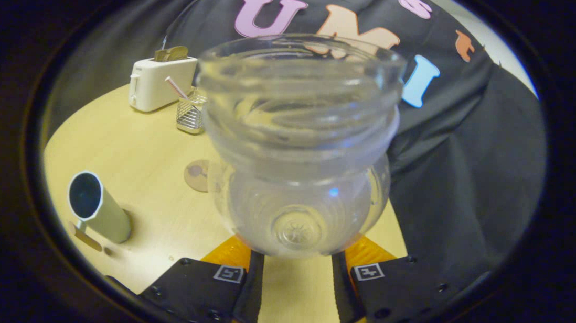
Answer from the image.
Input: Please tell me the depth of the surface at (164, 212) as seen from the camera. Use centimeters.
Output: 22.4 centimeters
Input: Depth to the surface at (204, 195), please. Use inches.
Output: 11.3 inches
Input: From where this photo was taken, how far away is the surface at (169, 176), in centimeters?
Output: 28.1 centimeters
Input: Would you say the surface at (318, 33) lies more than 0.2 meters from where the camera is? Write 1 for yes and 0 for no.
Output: 1
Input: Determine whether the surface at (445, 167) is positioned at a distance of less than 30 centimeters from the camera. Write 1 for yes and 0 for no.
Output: 0
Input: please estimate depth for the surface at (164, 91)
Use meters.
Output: 0.379 meters
